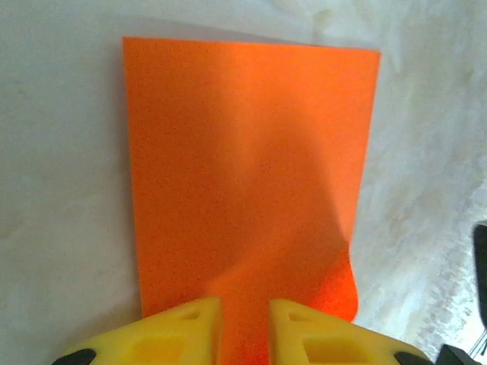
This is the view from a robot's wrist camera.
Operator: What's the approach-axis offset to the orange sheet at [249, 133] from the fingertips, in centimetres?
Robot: Approximately 2.3 cm.
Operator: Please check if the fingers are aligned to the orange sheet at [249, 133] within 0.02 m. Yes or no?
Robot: no
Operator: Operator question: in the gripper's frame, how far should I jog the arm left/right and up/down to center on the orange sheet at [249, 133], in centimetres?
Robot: Right by 0.1 cm / up by 4.3 cm.
